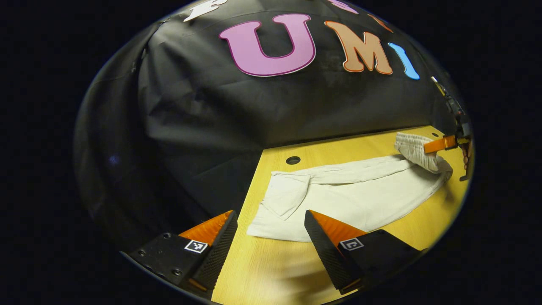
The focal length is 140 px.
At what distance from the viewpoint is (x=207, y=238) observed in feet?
0.257

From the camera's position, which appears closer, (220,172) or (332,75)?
(332,75)

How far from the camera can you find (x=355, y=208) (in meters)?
0.226

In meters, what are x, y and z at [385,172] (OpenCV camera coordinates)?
(0.330, 0.058, 0.287)

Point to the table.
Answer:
(271,270)

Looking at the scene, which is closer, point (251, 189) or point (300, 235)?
point (300, 235)

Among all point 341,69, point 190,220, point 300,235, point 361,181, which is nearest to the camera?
point 300,235

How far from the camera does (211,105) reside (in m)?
0.432

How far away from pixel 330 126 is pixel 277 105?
23.9 centimetres

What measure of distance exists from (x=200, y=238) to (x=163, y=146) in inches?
22.68

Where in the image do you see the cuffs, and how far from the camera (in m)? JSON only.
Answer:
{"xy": [280, 198], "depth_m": 0.325}

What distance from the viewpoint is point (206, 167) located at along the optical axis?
54.9 centimetres

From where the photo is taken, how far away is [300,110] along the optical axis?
469mm

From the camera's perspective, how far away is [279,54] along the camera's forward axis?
12.83 inches

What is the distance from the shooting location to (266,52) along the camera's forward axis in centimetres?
32.0

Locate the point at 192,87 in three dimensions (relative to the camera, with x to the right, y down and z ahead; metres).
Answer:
(-0.288, -0.279, 0.378)

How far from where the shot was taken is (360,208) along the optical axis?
22.0cm

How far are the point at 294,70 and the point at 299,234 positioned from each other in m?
0.513

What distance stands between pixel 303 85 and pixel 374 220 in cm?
48.4
